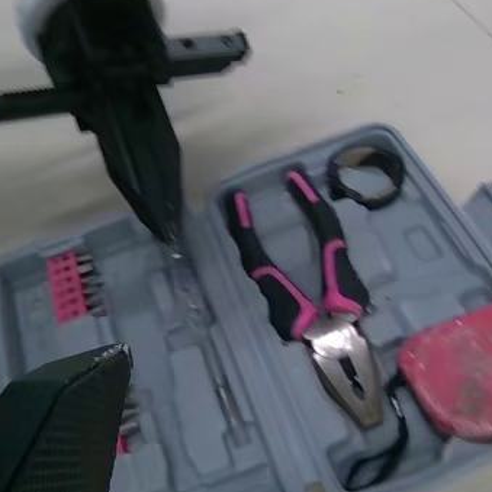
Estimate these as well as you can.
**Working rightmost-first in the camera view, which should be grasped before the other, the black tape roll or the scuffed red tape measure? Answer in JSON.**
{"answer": "the scuffed red tape measure"}

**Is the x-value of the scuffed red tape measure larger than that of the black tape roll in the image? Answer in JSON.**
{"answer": "yes"}

